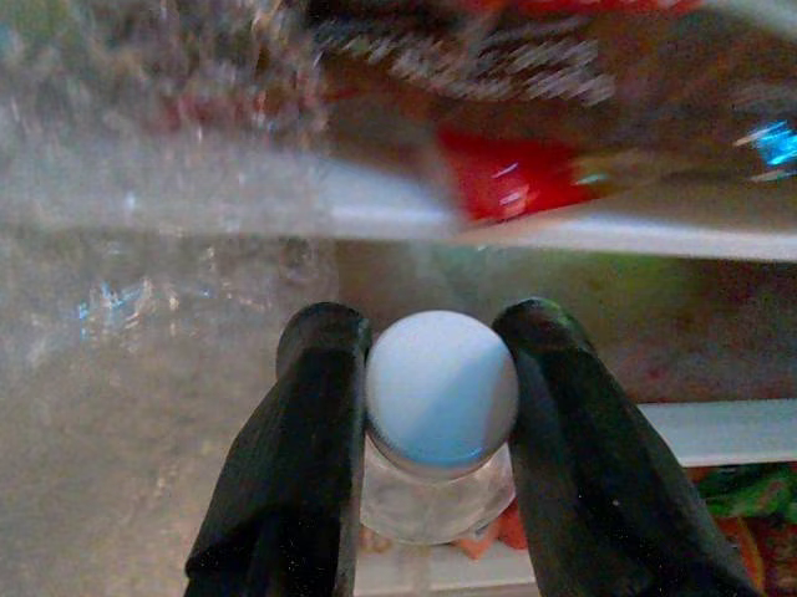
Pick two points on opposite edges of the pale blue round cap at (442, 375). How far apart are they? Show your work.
Physical size ≈ 2.7 cm
Opposite edges: (442, 311), (442, 475)
Size in pixels = 475 - 311 = 164 px
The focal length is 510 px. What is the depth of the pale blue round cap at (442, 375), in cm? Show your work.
Depth = focal length · physical size / size in pixels = 510 · 2.7 / 164 = 8.4 cm
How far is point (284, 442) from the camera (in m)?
0.062
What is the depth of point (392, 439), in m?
0.077
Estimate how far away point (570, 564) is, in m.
0.063
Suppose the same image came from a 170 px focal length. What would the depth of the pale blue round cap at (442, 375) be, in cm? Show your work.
Depth = focal length · physical size / size in pixels = 170 · 2.7 / 164 = 2.8 cm
